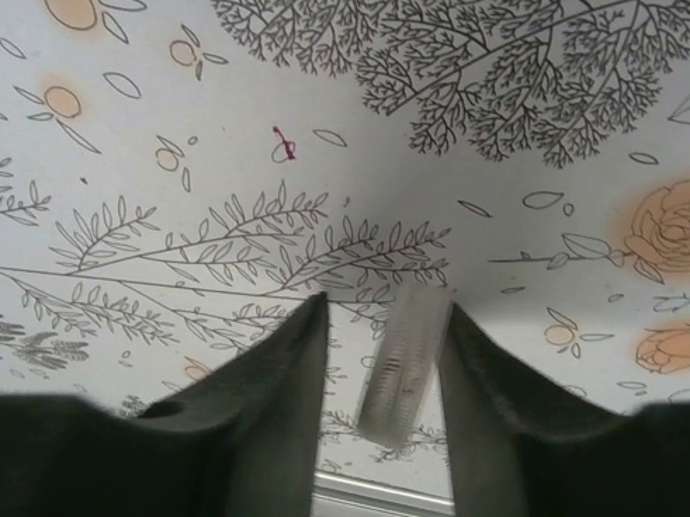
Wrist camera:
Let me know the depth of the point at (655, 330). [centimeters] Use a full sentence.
The point at (655, 330) lies at roughly 13.7 cm from the camera.

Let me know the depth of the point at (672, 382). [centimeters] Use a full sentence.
The point at (672, 382) lies at roughly 14.7 cm from the camera.

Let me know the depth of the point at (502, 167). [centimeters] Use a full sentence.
The point at (502, 167) lies at roughly 11.8 cm from the camera.

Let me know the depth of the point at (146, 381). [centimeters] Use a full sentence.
The point at (146, 381) lies at roughly 20.2 cm from the camera.

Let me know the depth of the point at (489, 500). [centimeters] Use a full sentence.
The point at (489, 500) lies at roughly 7.5 cm from the camera.

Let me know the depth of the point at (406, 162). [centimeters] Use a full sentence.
The point at (406, 162) lies at roughly 12.2 cm from the camera.

